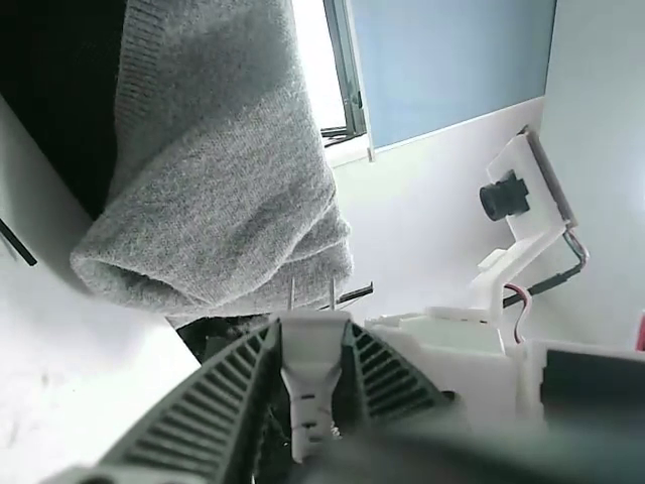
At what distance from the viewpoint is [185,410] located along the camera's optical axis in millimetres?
91

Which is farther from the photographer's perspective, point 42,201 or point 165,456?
point 42,201

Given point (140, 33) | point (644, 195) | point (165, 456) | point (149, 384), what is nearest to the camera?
point (165, 456)

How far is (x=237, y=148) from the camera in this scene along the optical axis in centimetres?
37.6

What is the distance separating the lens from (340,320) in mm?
124

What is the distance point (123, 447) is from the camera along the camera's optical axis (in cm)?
8.2

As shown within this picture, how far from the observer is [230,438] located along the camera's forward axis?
8.6 cm

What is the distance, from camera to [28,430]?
0.885 ft

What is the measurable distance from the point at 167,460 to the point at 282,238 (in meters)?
0.346

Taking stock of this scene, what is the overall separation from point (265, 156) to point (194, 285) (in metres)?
0.127

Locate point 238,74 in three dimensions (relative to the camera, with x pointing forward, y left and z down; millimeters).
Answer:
(362, 67, -135)

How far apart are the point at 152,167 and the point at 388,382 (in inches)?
12.24

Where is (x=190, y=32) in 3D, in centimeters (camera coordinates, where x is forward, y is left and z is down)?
(35.2, 10.1, -16.3)

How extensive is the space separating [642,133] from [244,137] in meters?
2.009

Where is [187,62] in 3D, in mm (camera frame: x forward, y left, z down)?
(358, 106, -143)

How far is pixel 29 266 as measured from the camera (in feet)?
1.132

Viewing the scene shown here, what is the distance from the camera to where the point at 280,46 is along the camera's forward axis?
1.168 ft

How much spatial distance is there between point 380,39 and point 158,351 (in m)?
1.492

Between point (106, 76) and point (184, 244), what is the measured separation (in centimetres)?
15.4

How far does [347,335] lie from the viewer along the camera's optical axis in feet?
0.393

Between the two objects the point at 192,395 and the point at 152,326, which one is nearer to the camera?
the point at 192,395

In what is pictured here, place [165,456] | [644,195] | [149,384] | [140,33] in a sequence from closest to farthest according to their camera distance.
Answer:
[165,456] → [140,33] → [149,384] → [644,195]

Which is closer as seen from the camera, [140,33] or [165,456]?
[165,456]
